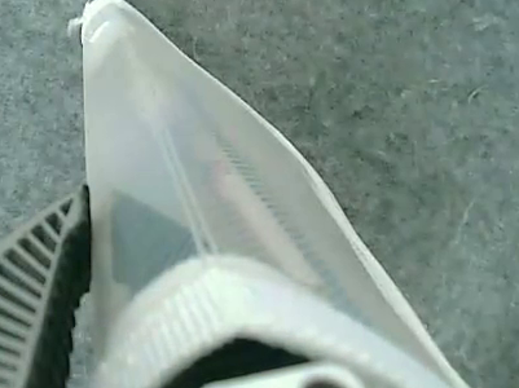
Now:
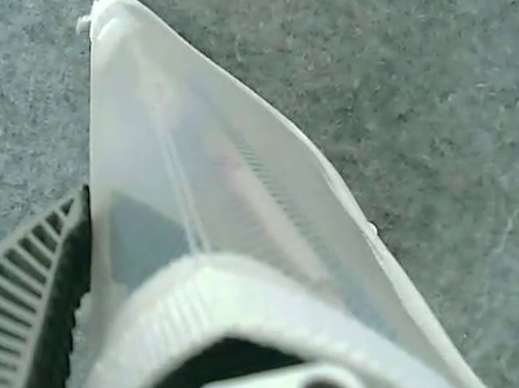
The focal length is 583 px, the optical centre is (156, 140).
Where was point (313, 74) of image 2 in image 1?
[270, 73]
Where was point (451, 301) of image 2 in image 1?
[410, 293]
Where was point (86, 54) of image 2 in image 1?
[45, 56]
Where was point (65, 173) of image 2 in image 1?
[27, 175]
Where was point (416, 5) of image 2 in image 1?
[368, 5]
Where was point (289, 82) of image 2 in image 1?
[247, 80]
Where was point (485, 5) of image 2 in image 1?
[436, 4]
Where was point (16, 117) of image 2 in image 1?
out of view
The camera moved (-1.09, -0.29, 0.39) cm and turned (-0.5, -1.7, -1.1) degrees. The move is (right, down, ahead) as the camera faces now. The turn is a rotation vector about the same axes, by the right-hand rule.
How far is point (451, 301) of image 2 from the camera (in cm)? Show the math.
In image 1: (410, 293)
Lens distortion: small
Without the rotation = (410, 293) rotated by (0.5, 1.7, 1.1) degrees = (427, 295)
Parallax in x = 427 − 451 = -24 px
Pixels from centre = 427 − 156 = 271 px
Depth = (focal length × move right − pixels from centre × move ahead) ÷ parallax = (583 × (-1.09) − 271 × 0.39) ÷ (-24) = (-635.47 − 105.69) ÷ (-24) = -741.16 ÷ (-24) = 30.9 cm
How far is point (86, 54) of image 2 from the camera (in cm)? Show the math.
In image 1: (45, 56)
Lens distortion: small
Without the rotation = (45, 56) rotated by (0.5, 1.7, 1.1) degrees = (64, 49)
Parallax in x = 64 − 86 = -22 px
Pixels from centre = 64 − 156 = -92 px
Depth = (focal length × move right − pixels from centre × move ahead) ÷ parallax = (583 × (-1.09) − (-92) × 0.39) ÷ (-22) = (-635.47 − (-35.88)) ÷ (-22) = -599.59 ÷ (-22) = 27.3 cm
